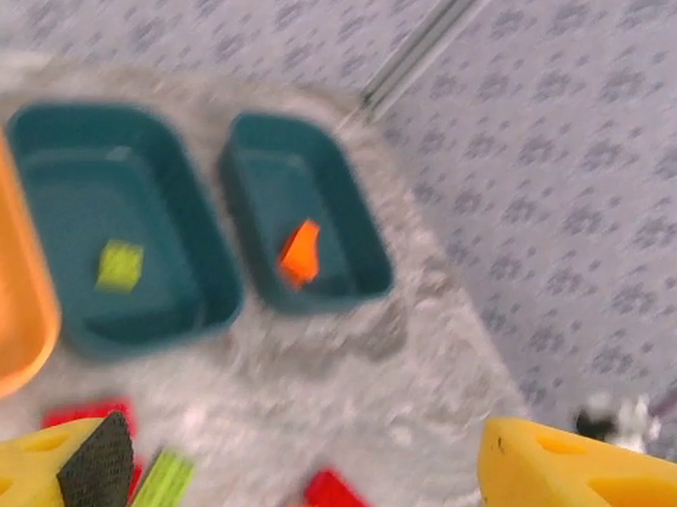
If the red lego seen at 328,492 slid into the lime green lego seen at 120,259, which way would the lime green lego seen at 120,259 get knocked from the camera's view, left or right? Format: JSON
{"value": "left"}

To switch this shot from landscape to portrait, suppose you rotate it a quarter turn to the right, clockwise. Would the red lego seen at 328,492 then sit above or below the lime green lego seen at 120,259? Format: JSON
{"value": "below"}

